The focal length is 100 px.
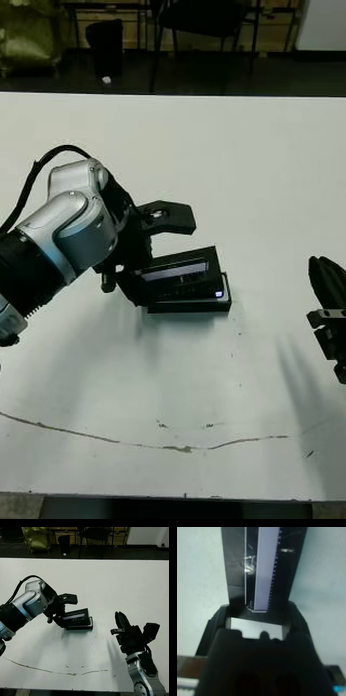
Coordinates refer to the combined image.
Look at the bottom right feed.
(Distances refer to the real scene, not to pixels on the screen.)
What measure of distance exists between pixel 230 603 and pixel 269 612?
0.038 meters

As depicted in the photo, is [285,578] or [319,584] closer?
[285,578]

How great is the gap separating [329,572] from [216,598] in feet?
0.491

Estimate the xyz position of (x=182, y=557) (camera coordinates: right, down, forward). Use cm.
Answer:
(-9.8, -6.7, 12.3)

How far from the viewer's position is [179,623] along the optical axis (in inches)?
6.25

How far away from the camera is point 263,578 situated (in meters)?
0.083

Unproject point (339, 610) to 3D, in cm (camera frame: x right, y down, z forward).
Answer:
(11.0, -0.2, 15.0)

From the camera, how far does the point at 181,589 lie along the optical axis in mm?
136

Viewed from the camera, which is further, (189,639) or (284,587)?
(189,639)

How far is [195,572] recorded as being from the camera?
129mm

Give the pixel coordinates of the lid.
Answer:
(262, 569)

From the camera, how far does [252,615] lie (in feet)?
0.339

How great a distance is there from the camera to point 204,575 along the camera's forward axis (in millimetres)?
130

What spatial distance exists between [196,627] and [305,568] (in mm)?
181

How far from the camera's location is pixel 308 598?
14.4 centimetres

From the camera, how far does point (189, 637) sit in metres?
0.172

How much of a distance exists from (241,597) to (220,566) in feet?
0.207

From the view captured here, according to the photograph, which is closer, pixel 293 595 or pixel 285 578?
pixel 285 578
